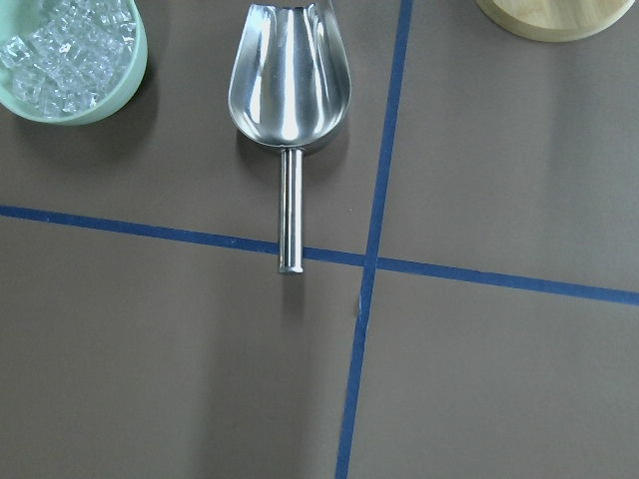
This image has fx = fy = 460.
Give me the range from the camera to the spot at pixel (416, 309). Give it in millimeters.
about 379 mm

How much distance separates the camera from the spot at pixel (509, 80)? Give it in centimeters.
about 38.9 cm

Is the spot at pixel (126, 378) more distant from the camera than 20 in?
nope

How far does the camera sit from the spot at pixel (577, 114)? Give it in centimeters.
about 38.2 cm

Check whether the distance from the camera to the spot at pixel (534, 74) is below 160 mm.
nope

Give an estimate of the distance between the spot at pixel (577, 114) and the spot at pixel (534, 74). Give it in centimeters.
about 4.9 cm

